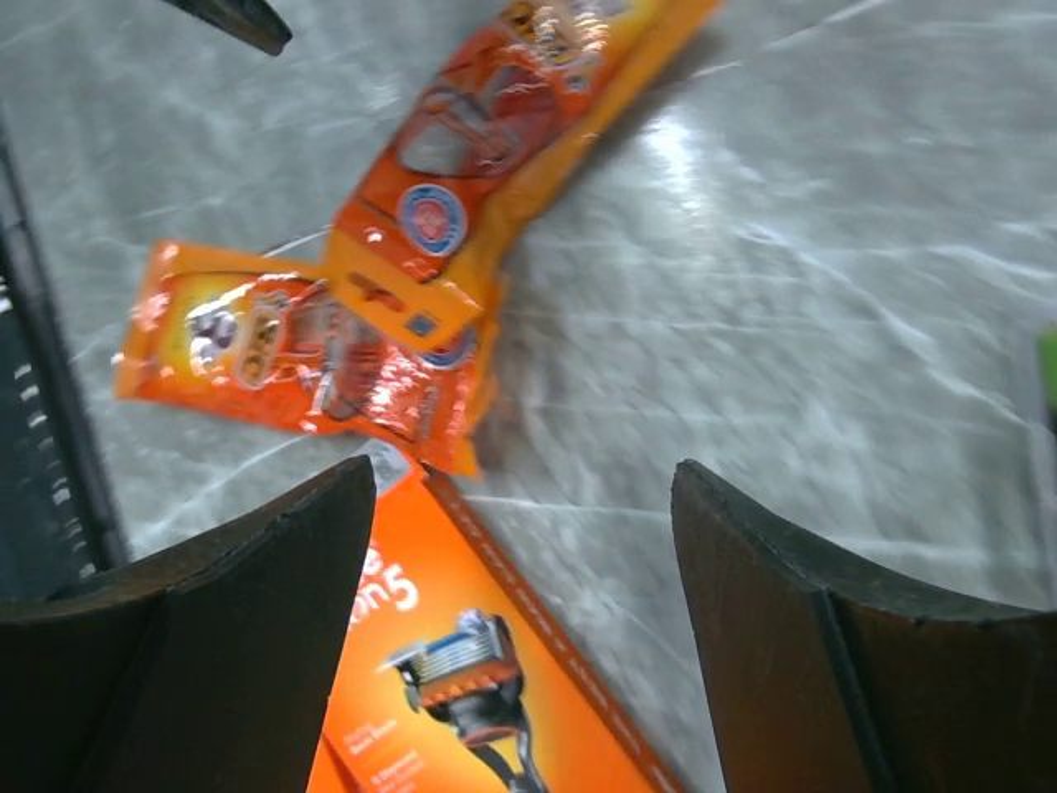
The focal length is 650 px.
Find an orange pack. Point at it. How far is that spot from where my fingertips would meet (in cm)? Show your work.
Where the fingertips would meet: pixel (517, 474), depth: about 14.9 cm
Orange pack: pixel (486, 147), depth: about 22.6 cm
Forward = object depth - fingertip depth = 22.6 - 14.9 = 7.7 cm
Right of the fingertips: about -1.4 cm
Down from the fingertips: about -10.4 cm
Distance = sqrt(forward^2 + right^2 + down^2) = sqrt(7.7^2 + (-1.4)^2 + (-10.4)^2) = 13.0 cm
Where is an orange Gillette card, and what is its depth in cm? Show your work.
Position in the image: (464, 693)
Opposite edges: (337, 759), (541, 604)
Size in pixels = sqrt((541 - 337)^2 + (759 - 604)^2) = 256 px
Actual size: about 10.3 cm
Distance from the camera = focal length * actual size / size in pixels = 650 * 10.3 / 256 = 26.2 cm
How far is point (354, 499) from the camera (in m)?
0.134
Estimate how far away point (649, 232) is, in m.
0.247
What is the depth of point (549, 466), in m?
0.259
